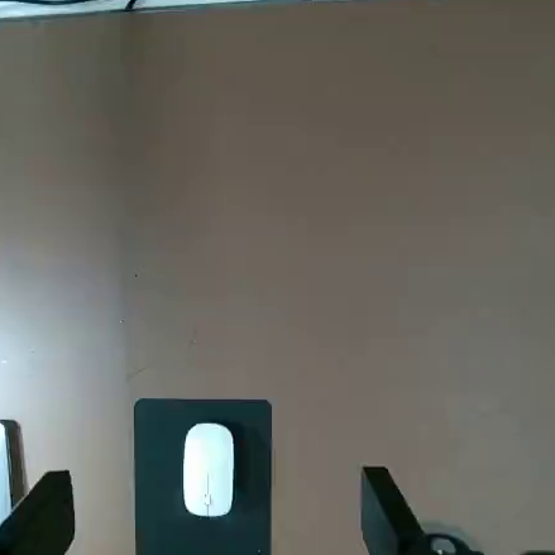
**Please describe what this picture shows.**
The picture shows a white computer mouse on a dark rectangular pad, resting on a largely bare brownish surface, with black gripper fingers visible along the lower edge and part of another object at the lower left.

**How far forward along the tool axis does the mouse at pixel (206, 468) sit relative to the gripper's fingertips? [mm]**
~388 mm

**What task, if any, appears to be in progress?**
The gripper may be about to handle the computer mouse on the pad, although the image alone does not make the task certain.

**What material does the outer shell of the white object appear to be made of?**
The white object's outer shell appears to be made of smooth plastic.

